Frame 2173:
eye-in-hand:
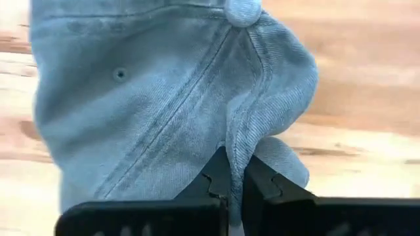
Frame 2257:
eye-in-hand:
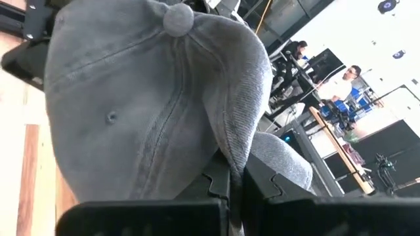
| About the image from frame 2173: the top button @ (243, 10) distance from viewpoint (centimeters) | 10.7 |
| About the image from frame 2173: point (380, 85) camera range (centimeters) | 14.4 |
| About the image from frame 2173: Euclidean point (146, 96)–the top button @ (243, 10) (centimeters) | 7.3 |
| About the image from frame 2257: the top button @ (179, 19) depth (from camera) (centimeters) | 12.7 |
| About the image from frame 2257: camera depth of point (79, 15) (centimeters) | 13.5 |
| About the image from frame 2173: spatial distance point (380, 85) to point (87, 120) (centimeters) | 19.6 |
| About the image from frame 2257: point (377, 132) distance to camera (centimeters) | 348.7 |
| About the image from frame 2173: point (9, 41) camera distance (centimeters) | 16.8 |
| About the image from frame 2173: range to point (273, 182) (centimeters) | 6.9 |
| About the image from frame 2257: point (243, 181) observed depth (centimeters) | 8.2 |
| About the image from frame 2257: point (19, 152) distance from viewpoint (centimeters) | 33.7 |
